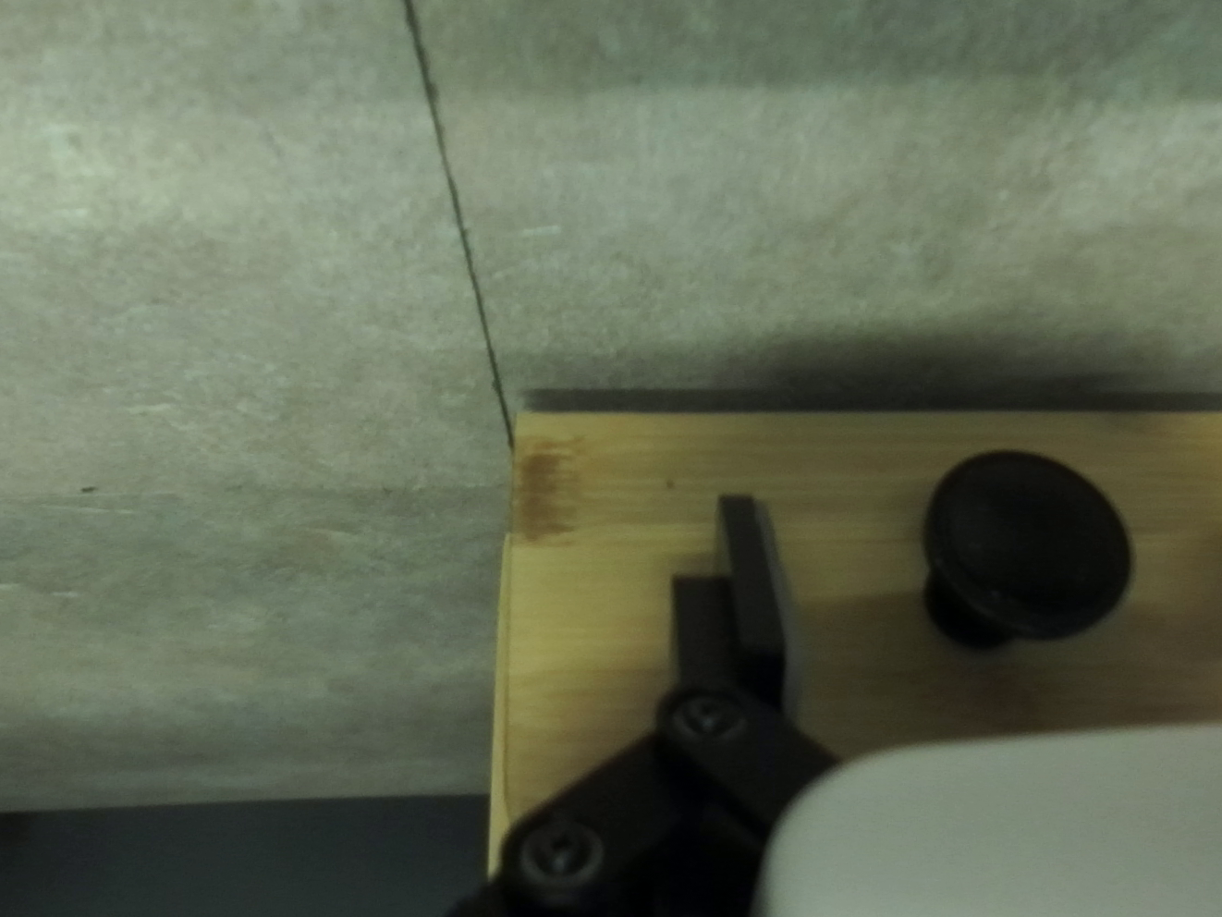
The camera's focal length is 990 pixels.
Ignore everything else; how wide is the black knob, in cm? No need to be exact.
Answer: 3
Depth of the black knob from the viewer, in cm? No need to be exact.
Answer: 16
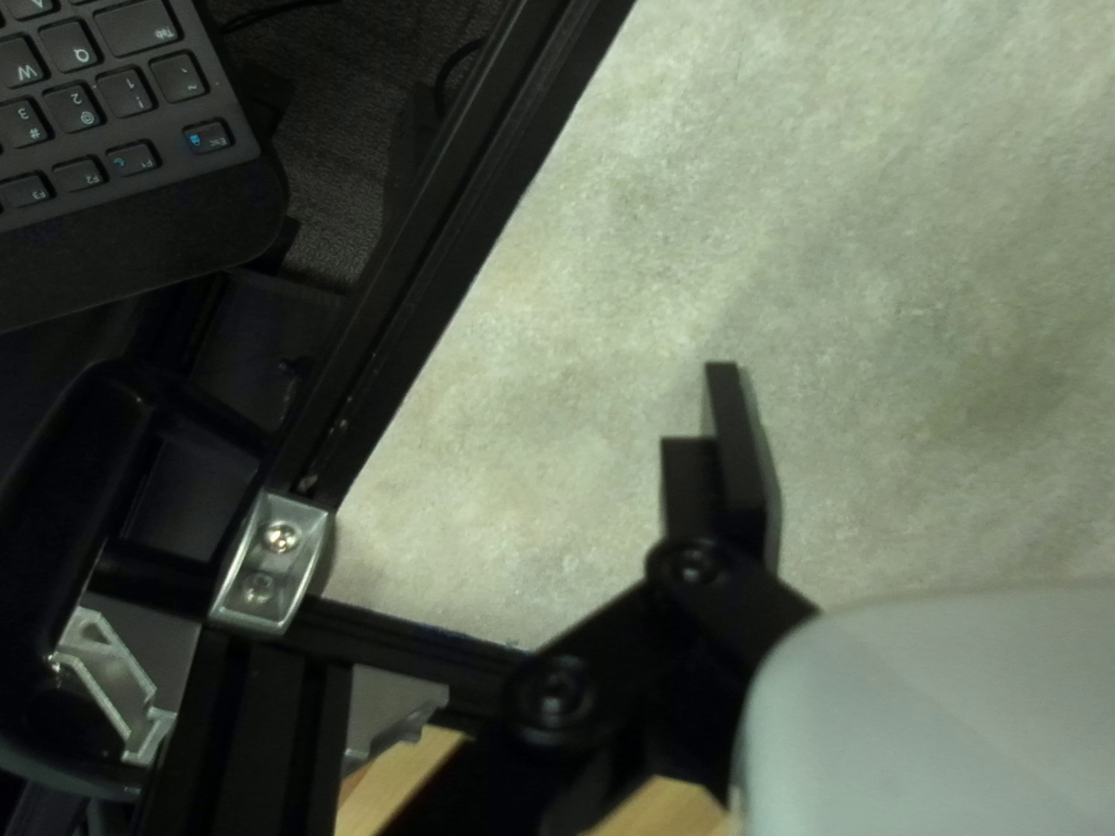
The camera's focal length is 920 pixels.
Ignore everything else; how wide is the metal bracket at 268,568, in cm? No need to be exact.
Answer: 2
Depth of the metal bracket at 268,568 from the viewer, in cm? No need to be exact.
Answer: 24
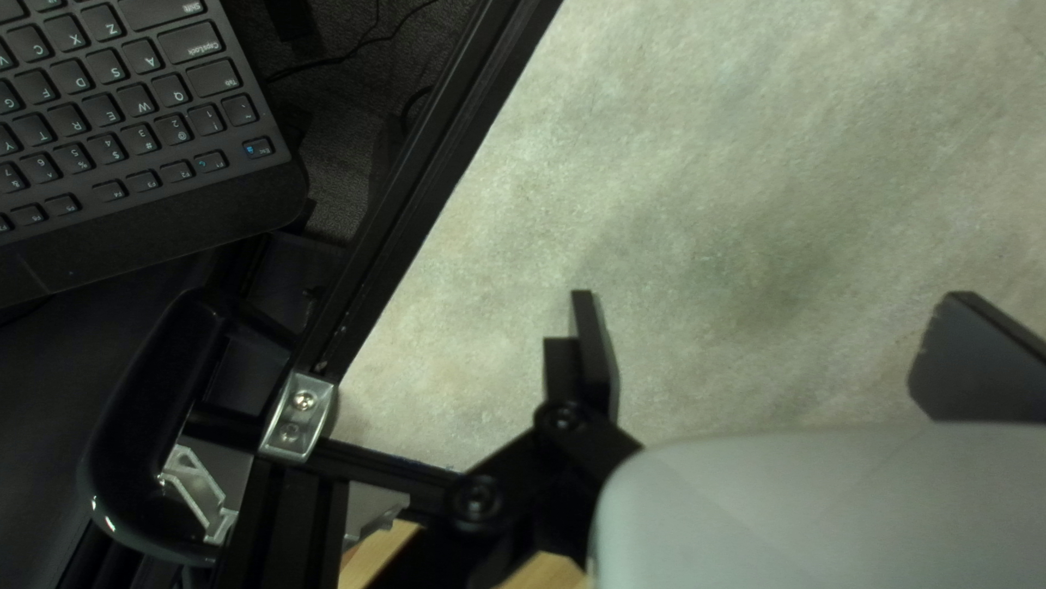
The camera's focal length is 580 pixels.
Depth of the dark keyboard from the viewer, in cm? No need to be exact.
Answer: 32
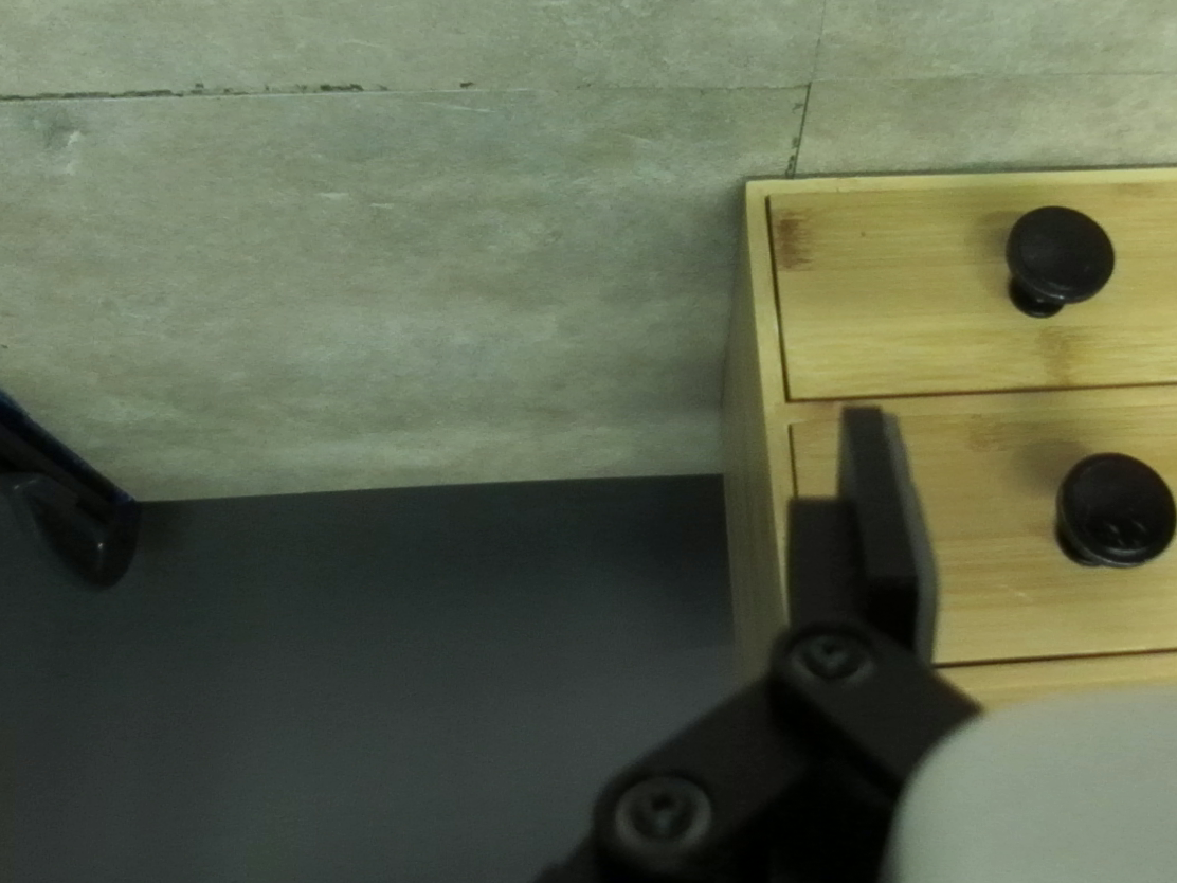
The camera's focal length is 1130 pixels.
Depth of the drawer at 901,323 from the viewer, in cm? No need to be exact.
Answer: 33
